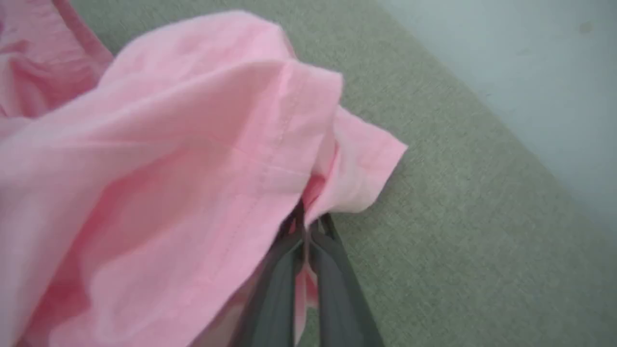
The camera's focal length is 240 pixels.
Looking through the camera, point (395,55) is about 8.8 in away.
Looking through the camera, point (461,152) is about 7.7 in away.
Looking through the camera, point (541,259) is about 6.9 in away.
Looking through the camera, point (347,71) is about 8.0 in away.
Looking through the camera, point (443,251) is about 6.3 in away.
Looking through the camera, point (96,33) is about 6.5 in away.
